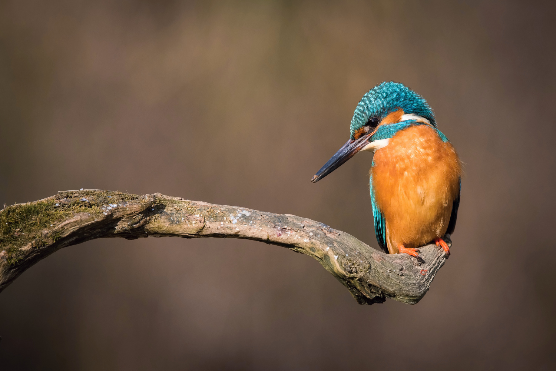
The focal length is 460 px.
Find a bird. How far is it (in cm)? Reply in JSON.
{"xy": [404, 169], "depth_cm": 28.3}
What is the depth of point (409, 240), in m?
0.304
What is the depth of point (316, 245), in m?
0.238
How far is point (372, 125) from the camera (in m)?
0.298
